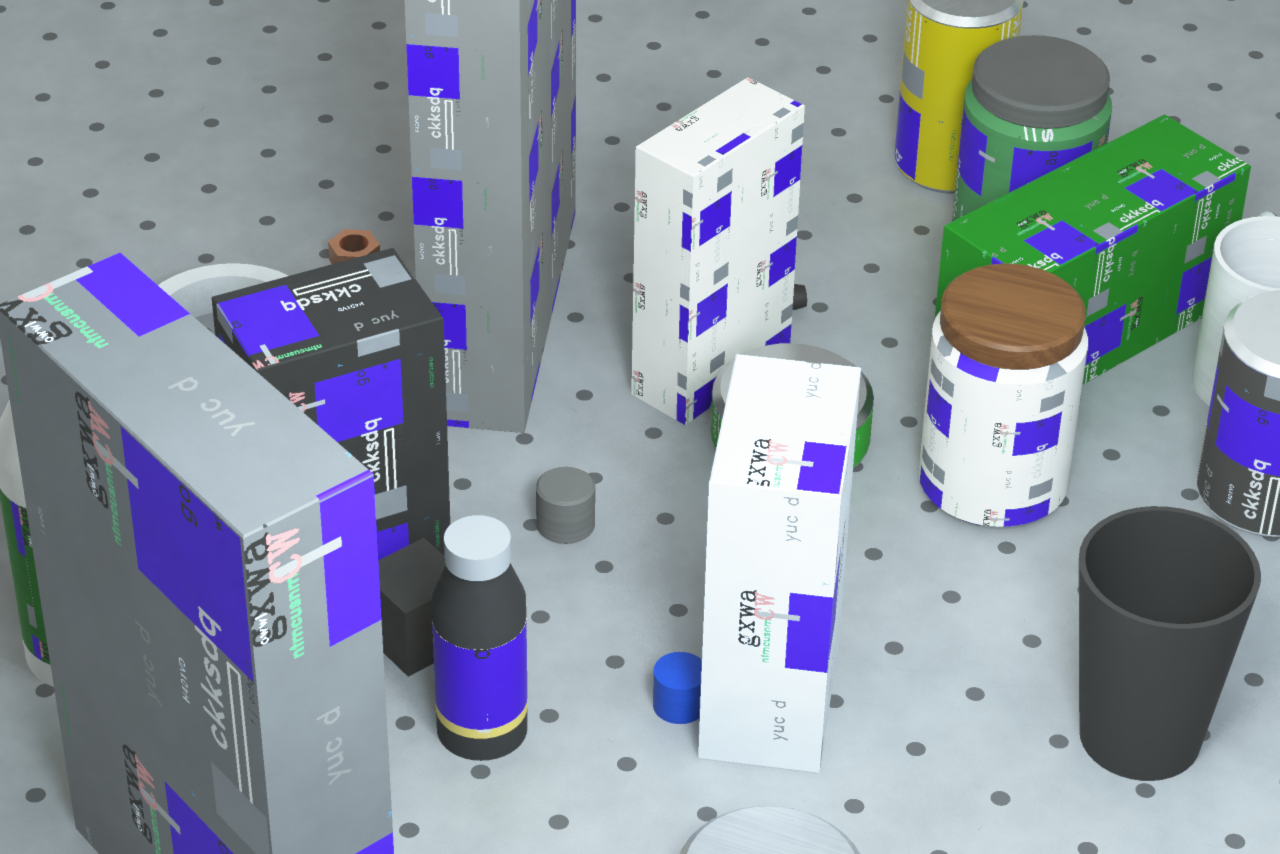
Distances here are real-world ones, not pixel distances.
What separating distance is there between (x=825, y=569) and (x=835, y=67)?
24.45 inches

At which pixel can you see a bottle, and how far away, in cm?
(480, 643), 136.8 cm

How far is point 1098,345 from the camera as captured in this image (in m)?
1.629

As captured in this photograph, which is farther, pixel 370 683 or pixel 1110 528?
pixel 1110 528

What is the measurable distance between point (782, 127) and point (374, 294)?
10.09 inches

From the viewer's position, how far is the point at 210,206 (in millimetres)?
1755

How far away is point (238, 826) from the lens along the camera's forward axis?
1.208m

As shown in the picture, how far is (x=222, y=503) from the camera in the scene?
1.096 metres

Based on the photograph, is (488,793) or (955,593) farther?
(955,593)

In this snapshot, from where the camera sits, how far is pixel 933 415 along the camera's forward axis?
1.526 m

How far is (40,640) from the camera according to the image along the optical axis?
1.432m

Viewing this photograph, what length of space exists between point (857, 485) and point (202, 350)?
501mm

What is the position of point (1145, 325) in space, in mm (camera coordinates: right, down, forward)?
(278, -56, 1650)

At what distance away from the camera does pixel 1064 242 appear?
1.578m

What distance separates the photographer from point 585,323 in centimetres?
167.6

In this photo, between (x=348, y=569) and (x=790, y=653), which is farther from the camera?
(x=790, y=653)

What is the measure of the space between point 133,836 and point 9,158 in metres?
0.601

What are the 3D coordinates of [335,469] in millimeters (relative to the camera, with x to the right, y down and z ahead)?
(-113, 16, 1112)
